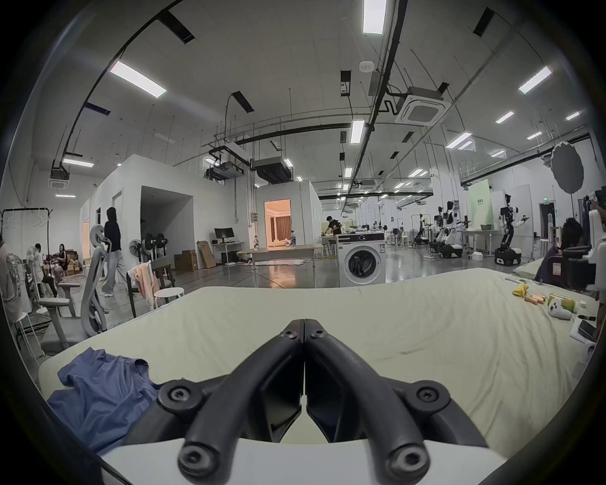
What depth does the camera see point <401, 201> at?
Approximately 757 centimeters.
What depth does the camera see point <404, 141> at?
Approximately 690 centimeters.
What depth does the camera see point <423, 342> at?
Approximately 36 centimeters.
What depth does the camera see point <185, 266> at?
Approximately 470 centimeters.
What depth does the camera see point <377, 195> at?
Approximately 757 centimeters.
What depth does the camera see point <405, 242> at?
Approximately 711 centimeters.
